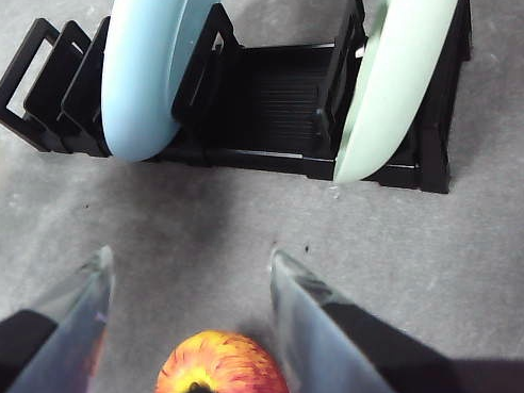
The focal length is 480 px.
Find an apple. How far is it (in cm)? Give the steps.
Pixel: (223, 362)
Endpoints: (158, 375), (285, 382)
Size in pixels = √((285 - 158)² + (382 - 375)²) = 127 px
True size ≈ 7.3 cm
Depth = focal length × true size / size in pixels = 480 × 7.3 / 127 = 27.6 cm
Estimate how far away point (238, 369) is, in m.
0.254
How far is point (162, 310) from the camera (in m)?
0.359
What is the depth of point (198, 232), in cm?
37.8
